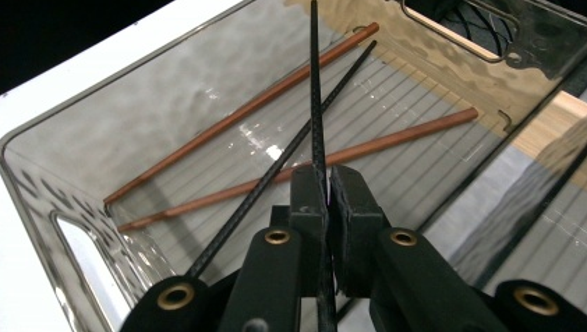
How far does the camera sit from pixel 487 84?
0.211 metres

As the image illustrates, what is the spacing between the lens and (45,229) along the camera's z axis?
0.122 m

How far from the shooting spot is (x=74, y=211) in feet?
0.517

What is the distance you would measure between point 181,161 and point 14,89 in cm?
18.2

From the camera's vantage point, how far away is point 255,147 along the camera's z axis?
0.216 metres

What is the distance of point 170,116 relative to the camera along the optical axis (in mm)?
195

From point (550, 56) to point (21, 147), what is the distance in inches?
11.10

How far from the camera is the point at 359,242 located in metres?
0.072

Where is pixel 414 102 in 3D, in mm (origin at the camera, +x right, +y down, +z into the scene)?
(90, -47, 225)

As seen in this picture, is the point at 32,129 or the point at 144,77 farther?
the point at 144,77

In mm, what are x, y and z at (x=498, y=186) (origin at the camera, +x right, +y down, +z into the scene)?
(130, 13, 191)

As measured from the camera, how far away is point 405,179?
0.196 metres

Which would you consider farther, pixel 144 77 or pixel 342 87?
pixel 342 87

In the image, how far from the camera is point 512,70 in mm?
193

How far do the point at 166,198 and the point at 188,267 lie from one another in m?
0.050

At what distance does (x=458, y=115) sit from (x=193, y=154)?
187 millimetres
